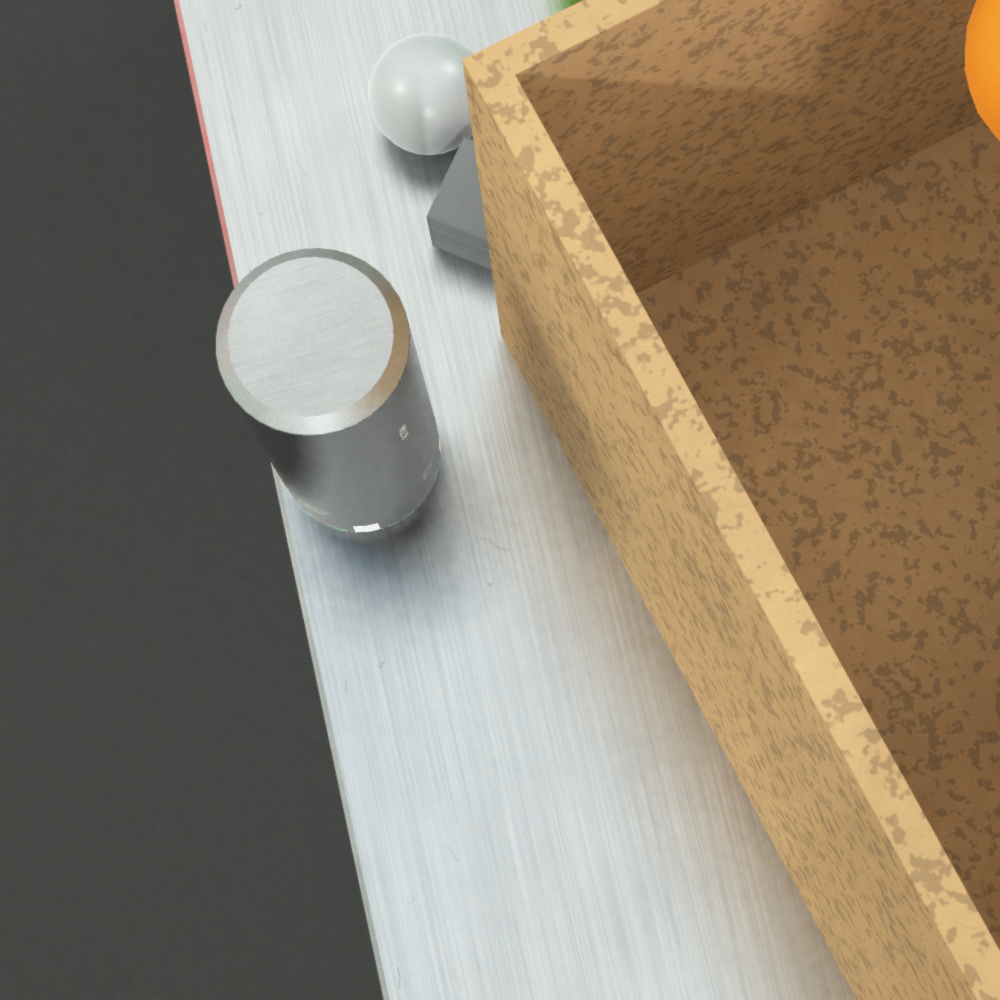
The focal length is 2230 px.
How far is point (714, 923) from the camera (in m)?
0.69
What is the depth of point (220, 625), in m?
1.47
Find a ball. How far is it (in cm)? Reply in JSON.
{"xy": [422, 94], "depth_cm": 71.9}
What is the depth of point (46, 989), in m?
1.43
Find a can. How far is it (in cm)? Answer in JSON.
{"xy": [331, 387], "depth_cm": 59.9}
